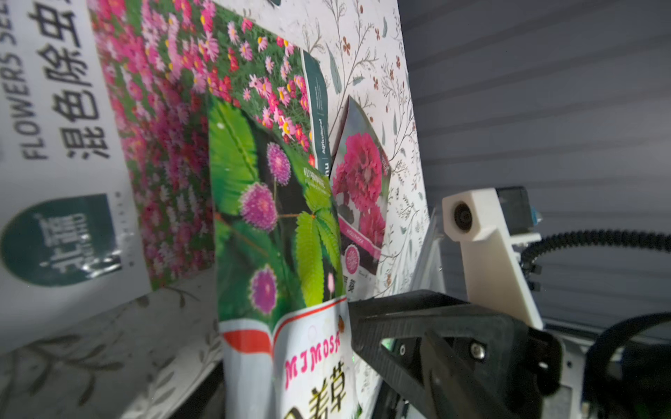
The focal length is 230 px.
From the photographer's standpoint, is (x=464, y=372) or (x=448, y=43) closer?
(x=464, y=372)

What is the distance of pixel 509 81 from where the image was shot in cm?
35.7

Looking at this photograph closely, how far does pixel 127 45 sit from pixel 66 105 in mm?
29

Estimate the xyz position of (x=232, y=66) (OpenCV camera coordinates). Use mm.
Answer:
(-51, -67, 117)

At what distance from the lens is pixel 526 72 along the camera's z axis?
0.34m

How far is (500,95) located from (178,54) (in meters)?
0.44

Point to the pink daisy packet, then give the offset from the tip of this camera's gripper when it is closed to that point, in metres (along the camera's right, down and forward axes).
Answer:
(174,109), offset (-0.066, -0.089, 0.001)

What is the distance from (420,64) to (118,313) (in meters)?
0.47

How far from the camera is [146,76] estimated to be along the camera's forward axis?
8.8 cm

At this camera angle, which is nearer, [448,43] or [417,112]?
[448,43]

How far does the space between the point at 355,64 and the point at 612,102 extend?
14.38 inches

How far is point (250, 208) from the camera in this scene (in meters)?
0.07

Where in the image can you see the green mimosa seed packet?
[283, 235]

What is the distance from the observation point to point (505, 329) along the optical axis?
0.12 m

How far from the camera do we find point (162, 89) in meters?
0.09

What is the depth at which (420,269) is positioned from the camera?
413 mm

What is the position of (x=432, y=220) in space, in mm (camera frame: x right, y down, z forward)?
(207, 22, 502)

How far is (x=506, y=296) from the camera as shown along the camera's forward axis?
0.471ft

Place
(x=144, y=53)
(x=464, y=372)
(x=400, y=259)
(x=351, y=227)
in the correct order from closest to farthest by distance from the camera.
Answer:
(x=464, y=372)
(x=144, y=53)
(x=351, y=227)
(x=400, y=259)
